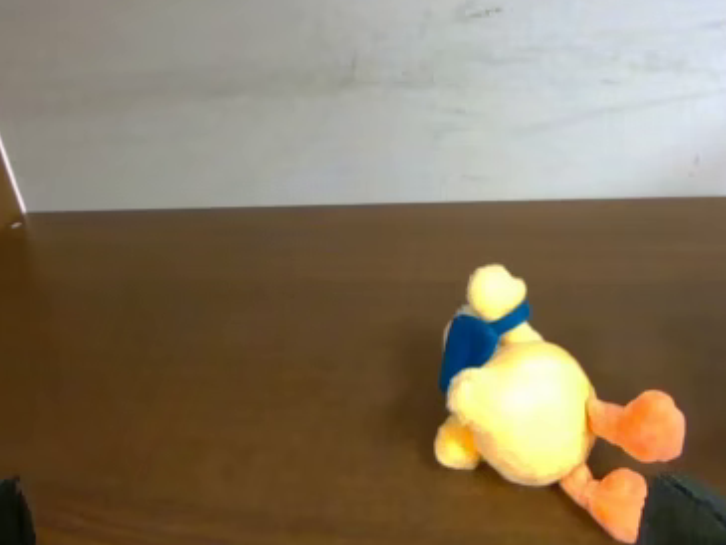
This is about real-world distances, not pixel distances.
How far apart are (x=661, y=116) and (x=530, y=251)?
170 millimetres

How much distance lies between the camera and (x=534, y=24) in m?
0.544

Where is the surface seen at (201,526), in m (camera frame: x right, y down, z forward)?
(-0.080, 0.126, 0.314)

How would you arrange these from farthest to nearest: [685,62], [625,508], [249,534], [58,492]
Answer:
[685,62] → [58,492] → [249,534] → [625,508]

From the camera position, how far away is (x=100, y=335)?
48.4 centimetres

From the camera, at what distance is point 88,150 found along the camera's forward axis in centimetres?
68.6

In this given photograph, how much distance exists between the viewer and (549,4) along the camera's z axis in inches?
21.05

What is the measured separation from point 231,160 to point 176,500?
0.405 metres

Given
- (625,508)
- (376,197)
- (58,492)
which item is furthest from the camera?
(376,197)

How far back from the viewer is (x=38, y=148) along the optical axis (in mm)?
697

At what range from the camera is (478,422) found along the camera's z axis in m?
0.295

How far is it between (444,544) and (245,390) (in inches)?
6.55

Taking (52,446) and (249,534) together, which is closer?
(249,534)

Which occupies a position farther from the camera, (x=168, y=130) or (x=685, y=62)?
(x=168, y=130)

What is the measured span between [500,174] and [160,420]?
386 millimetres

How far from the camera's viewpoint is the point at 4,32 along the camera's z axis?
64.0 cm

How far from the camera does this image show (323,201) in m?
0.665

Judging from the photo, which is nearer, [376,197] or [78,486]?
[78,486]

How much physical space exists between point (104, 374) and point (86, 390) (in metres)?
0.018

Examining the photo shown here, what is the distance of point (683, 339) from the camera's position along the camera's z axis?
40.8 cm

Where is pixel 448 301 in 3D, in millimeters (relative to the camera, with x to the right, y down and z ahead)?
(62, 21, 476)

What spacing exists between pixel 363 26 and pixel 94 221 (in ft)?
1.172

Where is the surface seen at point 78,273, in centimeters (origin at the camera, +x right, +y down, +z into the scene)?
(-26.1, 0.1, 58.4)
